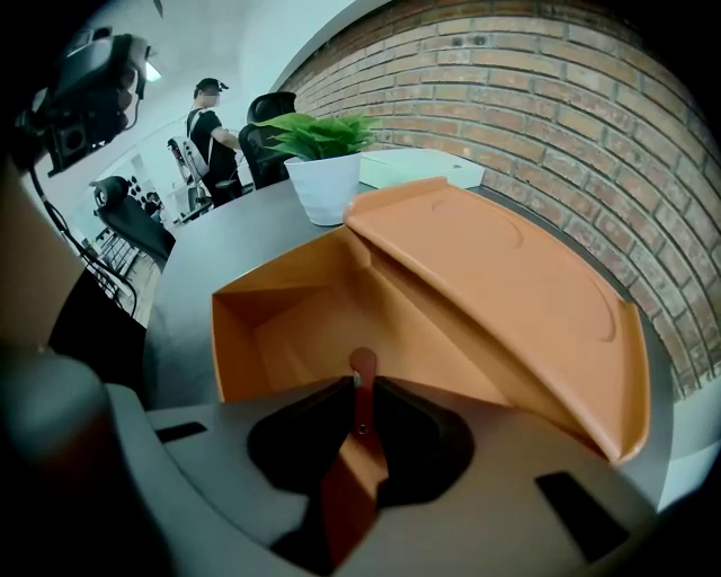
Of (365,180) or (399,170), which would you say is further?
(365,180)

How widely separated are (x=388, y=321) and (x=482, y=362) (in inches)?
3.20

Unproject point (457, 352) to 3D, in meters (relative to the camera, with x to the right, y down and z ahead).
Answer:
(0.077, 0.048, 0.119)

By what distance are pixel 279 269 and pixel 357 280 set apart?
0.078 m

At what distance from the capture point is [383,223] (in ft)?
0.400

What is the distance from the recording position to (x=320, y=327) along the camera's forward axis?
14.7cm

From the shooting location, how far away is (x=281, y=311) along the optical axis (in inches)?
6.15

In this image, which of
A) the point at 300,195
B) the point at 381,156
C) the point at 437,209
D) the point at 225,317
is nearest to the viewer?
the point at 225,317

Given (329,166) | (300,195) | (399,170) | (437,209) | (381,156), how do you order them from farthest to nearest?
(381,156) → (399,170) → (300,195) → (329,166) → (437,209)

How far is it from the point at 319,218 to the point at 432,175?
0.250 meters

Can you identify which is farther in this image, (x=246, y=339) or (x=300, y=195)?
(x=300, y=195)

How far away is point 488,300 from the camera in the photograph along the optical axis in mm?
78

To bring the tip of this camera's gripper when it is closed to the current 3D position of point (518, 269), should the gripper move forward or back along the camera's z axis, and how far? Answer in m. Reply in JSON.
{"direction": "back", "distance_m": 0.019}

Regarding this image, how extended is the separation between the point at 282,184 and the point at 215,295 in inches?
20.37

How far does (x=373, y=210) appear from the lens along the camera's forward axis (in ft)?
0.436

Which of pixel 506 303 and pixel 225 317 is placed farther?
pixel 225 317

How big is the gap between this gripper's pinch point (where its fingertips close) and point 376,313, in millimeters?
59

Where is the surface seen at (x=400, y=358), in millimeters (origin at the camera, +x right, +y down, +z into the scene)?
(31, 53, 126)

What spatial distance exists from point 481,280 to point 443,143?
2.068 feet

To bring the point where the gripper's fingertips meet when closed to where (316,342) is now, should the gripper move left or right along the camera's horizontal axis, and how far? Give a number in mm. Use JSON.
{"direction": "left", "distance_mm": 31}

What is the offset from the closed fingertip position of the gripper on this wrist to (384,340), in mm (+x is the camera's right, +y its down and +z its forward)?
(27, -12, 29)

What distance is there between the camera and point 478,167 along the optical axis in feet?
1.189

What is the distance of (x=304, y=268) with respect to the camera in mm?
141

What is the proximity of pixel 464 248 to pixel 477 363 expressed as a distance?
0.084 m

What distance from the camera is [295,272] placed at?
13.8 centimetres

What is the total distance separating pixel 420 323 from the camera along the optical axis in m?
0.141

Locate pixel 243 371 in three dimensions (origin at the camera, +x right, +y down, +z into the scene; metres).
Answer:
(-0.077, 0.053, 0.093)
